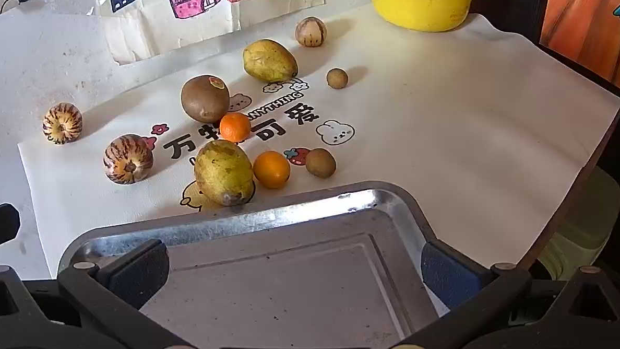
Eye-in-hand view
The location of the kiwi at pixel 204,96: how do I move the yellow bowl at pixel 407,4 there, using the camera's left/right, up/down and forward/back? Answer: left: 275 mm, down: 166 mm, back: 136 mm
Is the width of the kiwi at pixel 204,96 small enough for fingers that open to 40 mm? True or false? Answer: false
